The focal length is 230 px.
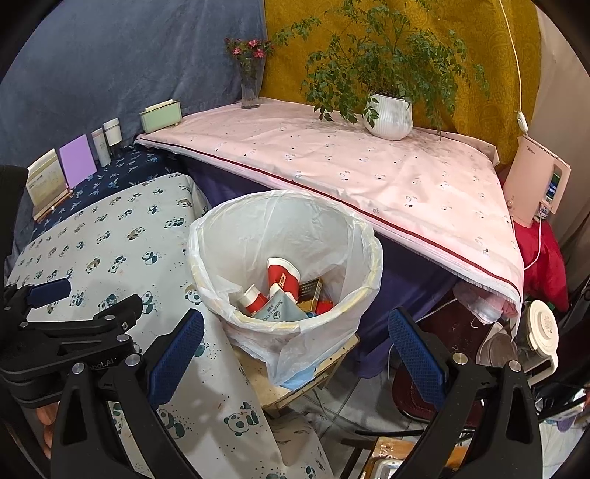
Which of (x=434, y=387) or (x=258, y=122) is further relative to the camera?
(x=258, y=122)

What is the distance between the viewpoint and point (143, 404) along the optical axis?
43 millimetres

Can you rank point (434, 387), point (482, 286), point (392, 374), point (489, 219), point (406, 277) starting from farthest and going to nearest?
point (392, 374) → point (406, 277) → point (489, 219) → point (482, 286) → point (434, 387)

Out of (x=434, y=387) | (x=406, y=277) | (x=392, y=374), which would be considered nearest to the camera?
(x=434, y=387)

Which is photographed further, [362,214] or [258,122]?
[258,122]

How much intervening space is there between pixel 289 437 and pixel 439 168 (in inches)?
25.64

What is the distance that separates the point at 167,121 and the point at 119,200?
1.960 ft

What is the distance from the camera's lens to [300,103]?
103.1cm

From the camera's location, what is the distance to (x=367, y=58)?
47.9cm

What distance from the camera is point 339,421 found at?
2.253ft

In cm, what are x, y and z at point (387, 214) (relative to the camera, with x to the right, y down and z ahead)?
(12.9, -4.7, 30.7)

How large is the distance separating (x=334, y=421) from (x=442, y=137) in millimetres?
1159

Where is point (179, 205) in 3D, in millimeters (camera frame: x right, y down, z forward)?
(-222, -79, 388)

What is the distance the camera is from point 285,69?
905 mm

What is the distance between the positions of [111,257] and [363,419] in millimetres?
952

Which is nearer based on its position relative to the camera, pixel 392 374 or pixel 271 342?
pixel 271 342

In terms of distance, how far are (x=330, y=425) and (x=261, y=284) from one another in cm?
66.6

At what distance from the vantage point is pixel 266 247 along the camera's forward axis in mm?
438

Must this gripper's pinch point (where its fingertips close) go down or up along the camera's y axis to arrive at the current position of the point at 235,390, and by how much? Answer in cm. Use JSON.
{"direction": "down", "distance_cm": 9.4}

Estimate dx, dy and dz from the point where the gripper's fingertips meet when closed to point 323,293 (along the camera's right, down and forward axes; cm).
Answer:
(5.0, 5.3, 30.9)

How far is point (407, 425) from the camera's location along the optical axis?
0.629 m

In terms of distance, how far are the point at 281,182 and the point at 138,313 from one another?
32.5 cm

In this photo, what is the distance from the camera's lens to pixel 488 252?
236 mm

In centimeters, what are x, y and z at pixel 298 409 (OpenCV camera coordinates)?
(0.7, 63.5, 73.3)

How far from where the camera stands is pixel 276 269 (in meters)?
0.436

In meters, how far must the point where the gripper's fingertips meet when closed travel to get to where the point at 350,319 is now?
0.131

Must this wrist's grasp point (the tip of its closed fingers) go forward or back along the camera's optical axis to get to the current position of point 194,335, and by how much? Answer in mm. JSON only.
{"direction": "back", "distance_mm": 35}
